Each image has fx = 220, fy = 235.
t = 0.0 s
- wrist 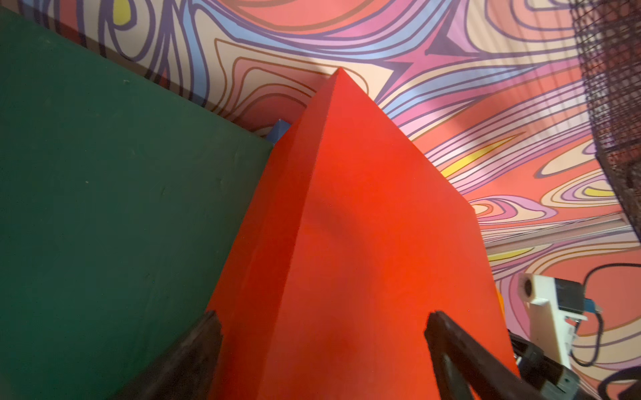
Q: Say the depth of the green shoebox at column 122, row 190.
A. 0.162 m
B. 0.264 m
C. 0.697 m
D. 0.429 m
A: A
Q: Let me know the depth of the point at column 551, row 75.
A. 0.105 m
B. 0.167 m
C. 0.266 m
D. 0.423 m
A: C
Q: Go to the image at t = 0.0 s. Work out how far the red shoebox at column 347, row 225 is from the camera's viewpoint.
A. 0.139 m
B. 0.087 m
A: A
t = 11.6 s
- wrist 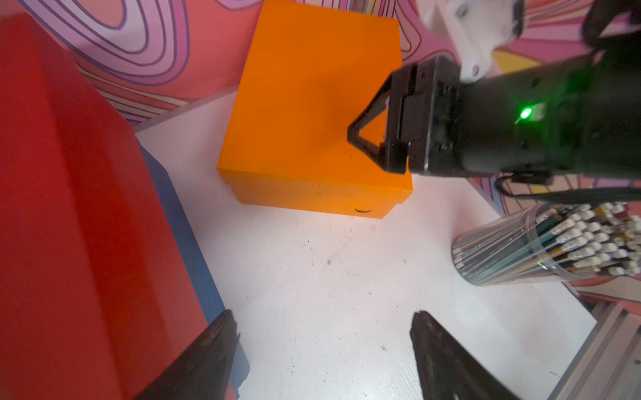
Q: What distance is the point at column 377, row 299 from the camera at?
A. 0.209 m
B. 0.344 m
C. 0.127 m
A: B
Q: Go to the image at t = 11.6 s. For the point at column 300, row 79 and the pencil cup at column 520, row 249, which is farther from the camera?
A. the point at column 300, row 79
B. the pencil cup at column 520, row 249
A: A
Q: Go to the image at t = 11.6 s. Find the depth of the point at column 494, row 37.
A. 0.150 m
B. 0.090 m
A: A
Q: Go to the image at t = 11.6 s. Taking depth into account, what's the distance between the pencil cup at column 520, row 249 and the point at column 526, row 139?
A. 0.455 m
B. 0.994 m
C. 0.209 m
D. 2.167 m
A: C
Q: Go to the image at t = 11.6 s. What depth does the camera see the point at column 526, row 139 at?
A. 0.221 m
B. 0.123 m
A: B
